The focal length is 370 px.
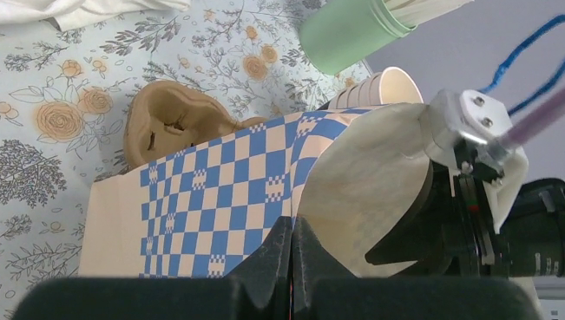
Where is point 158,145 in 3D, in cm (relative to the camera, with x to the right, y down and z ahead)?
(-12.1, -1.4, 37.2)

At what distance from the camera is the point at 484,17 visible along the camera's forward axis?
24.76 inches

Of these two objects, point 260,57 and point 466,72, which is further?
point 466,72

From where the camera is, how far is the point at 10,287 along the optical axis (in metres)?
0.310

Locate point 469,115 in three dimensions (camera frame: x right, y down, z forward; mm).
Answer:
(95, -22, 184)

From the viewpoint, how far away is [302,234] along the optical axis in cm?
11.8

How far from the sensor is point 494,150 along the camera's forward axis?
0.181 metres

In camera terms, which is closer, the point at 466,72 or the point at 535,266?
the point at 535,266

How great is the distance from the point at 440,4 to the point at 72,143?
1.608 feet

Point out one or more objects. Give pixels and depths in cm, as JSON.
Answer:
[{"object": "tumbler", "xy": [355, 25], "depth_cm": 53.9}, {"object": "unlidded cup", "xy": [385, 90], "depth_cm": 43.2}]

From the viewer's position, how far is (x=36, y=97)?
0.360 meters

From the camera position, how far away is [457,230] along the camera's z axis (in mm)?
211

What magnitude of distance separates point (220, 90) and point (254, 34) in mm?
120

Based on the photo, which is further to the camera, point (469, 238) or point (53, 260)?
point (53, 260)

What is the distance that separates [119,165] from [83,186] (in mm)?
40

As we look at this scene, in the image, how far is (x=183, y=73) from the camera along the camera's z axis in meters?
0.464

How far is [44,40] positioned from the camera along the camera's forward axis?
0.378 meters

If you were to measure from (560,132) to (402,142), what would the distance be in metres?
0.610
